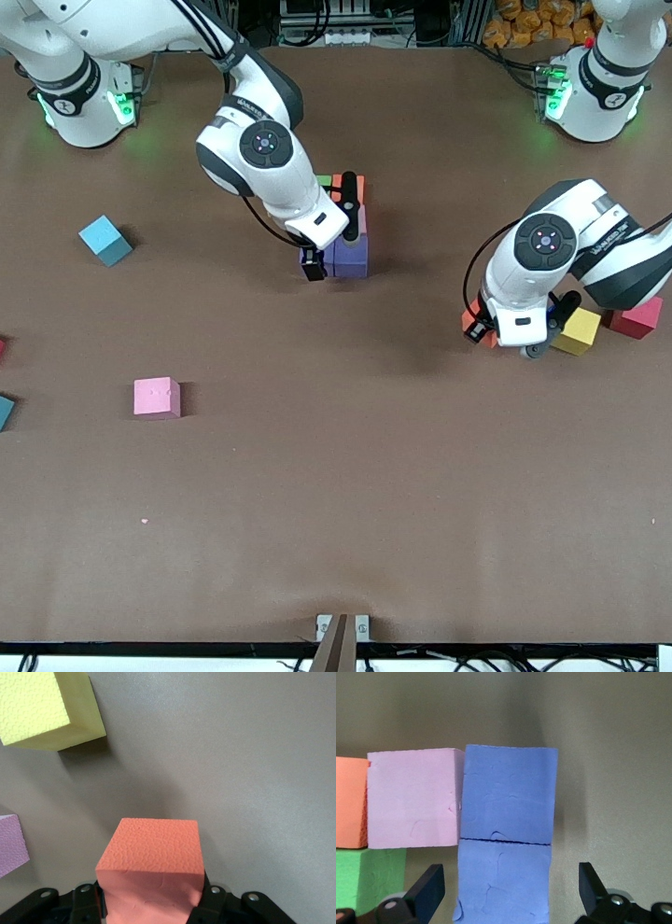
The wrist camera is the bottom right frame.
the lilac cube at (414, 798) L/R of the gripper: left
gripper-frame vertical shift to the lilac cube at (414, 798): up 2.0 inches
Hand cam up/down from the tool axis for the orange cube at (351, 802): up
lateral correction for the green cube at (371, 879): left 3.9 inches
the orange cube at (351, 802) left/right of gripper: left
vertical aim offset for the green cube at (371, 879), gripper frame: down 0.3 inches
